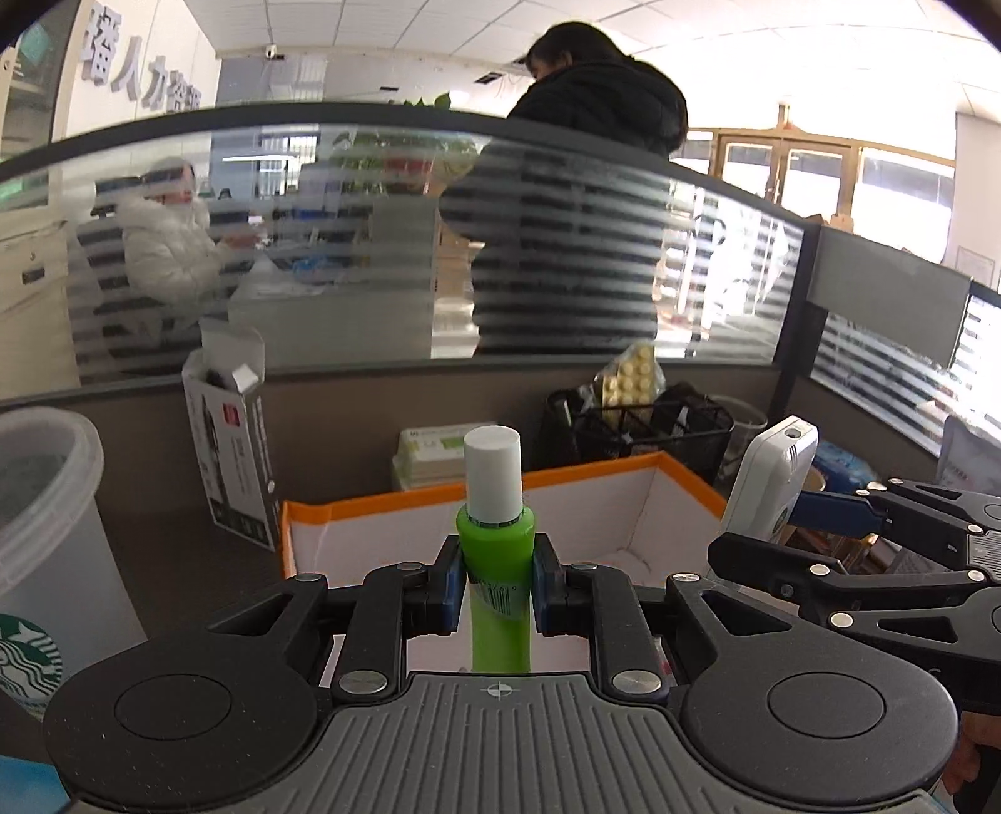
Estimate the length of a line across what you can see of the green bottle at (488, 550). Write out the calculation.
Physical size ≈ 1.8 cm
Edges: (462, 550), (533, 550)
Size in pixels = 533 − 462 = 71 px
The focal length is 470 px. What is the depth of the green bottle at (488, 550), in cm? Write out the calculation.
Distance = focal length × physical size ÷ size in pixels = 470 × 1.8 ÷ 71 = 11.9 cm
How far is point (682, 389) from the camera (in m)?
0.498
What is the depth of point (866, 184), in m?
2.585
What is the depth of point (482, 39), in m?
3.097
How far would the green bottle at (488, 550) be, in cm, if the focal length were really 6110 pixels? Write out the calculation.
Distance = focal length × physical size ÷ size in pixels = 6110 × 1.8 ÷ 71 = 154.9 cm
